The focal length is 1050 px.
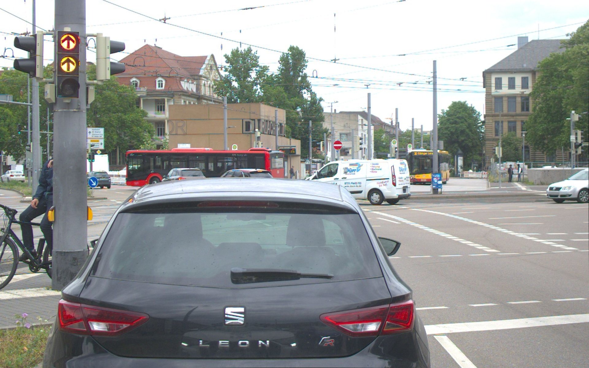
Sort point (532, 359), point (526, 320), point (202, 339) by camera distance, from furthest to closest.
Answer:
point (526, 320), point (532, 359), point (202, 339)

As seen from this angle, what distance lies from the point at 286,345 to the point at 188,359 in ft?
1.29

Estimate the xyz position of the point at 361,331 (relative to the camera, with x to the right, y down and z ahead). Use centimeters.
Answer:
(28, 61, 425)

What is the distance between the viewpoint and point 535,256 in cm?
1971

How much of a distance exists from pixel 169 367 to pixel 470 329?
6.47m

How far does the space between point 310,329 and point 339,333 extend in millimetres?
128

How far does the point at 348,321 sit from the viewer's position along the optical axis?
424cm

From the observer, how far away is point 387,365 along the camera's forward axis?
4270 mm

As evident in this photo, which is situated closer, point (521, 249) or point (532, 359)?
point (532, 359)

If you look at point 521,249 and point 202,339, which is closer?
point 202,339

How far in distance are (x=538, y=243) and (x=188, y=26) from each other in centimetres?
1148

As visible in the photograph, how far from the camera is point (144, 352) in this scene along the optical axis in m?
4.23

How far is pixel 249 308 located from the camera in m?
4.36

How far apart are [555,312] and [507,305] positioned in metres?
0.66

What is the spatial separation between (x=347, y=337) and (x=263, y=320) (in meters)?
0.35

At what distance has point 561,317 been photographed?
1120 cm

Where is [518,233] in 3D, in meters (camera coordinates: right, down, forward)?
(5.55, 1.30, 25.76)

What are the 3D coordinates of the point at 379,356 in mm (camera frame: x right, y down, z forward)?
(356, 711, 4274)

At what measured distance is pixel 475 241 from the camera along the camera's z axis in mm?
22923

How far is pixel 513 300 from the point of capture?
41.9ft

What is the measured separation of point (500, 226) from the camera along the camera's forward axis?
28.1 m

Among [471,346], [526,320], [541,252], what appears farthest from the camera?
[541,252]

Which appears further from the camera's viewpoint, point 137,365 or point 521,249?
point 521,249
